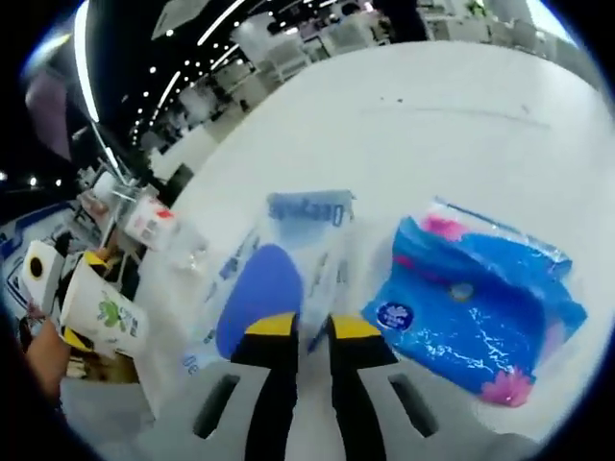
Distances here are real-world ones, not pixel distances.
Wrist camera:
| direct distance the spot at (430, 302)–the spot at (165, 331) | 0.32 meters |
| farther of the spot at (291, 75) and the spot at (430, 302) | the spot at (291, 75) |
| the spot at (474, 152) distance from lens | 0.14 meters |
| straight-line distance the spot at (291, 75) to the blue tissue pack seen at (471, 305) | 2.99 meters |
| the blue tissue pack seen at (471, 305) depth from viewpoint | 0.08 meters |
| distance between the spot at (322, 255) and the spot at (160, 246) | 0.19 meters |
